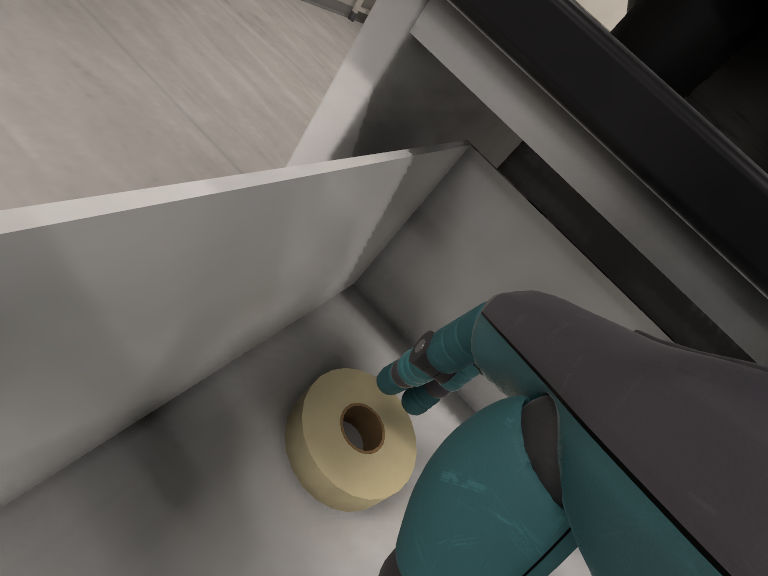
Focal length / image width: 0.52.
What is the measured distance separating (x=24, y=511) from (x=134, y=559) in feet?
0.126

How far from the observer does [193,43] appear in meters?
1.805

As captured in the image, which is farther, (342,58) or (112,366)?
(342,58)

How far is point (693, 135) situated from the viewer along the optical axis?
4.19 inches

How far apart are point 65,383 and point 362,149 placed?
152 millimetres

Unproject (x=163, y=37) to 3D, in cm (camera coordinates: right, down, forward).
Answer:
(-90.7, -103.1, 168.9)

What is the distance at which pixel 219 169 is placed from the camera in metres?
1.362

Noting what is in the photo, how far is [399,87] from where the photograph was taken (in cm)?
17.9

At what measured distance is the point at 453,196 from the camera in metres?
0.250

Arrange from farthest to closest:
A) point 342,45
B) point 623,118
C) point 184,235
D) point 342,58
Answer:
point 342,45
point 342,58
point 623,118
point 184,235

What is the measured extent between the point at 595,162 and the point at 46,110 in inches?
56.47

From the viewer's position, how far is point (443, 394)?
7.47 inches

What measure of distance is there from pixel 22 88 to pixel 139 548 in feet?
4.724

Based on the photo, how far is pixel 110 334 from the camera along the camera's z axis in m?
0.098

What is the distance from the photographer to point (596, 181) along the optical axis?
139 millimetres

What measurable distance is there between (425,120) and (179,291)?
0.179 metres

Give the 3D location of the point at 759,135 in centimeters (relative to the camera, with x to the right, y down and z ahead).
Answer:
(25.9, -10.5, 28.3)

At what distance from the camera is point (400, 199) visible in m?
0.211

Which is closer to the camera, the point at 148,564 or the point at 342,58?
the point at 148,564

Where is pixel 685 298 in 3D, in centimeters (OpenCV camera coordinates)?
(45.1, 1.6, 61.4)

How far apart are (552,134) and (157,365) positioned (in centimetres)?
15.4

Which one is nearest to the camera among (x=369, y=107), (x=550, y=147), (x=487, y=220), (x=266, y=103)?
(x=550, y=147)

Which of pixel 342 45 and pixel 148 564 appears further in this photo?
pixel 342 45
